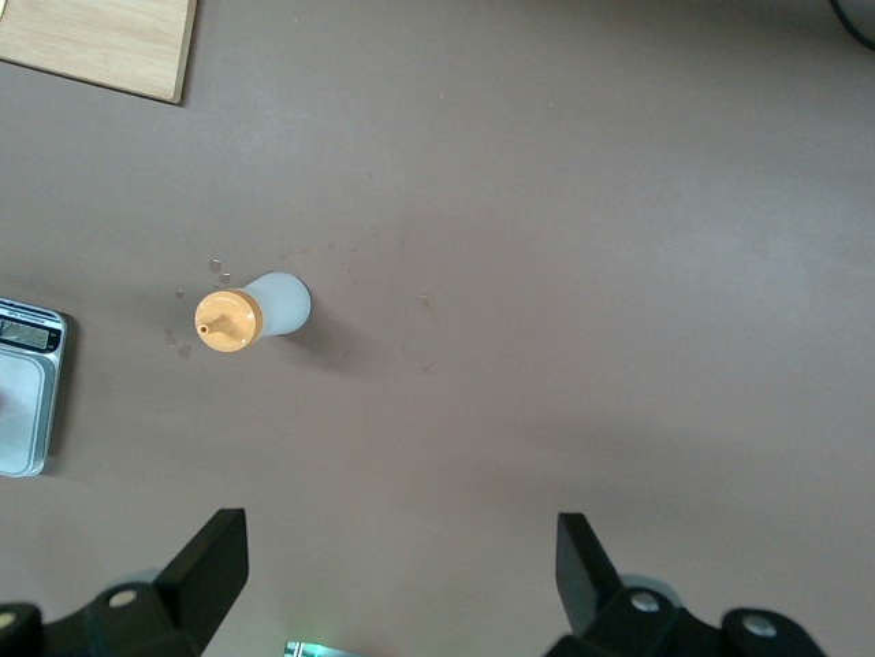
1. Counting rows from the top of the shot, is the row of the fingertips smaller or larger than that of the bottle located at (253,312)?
larger
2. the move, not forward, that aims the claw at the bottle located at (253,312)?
left 14.6 cm, then up 4.1 cm
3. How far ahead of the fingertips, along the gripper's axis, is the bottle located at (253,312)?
~29.6 cm
